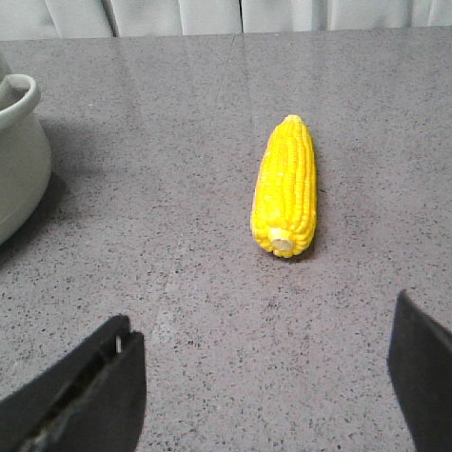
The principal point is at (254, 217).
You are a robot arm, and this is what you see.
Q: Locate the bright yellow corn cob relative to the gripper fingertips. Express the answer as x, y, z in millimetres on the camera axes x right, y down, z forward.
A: (19, -36, 236)
